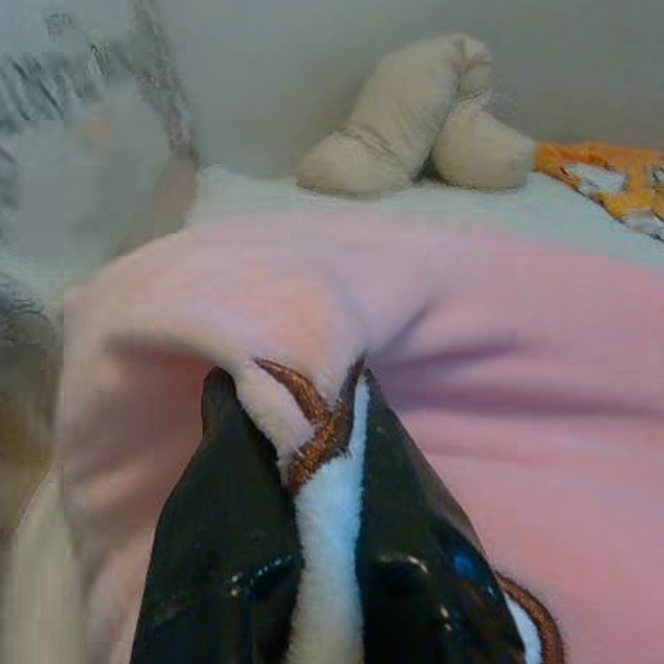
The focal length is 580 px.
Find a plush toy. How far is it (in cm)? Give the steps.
Position in the image: (419, 111)
Opposite edges: (412, 45), (415, 177)
Span in pixels = √((415 - 412)² + (177 - 45)²) = 132 px
True span ≈ 24.3 cm
Depth = focal length × true span / span in pixels = 580 × 24.3 / 132 = 106.8 cm
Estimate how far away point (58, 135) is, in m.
0.584
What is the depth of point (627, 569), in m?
0.088
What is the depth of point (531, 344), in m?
0.128
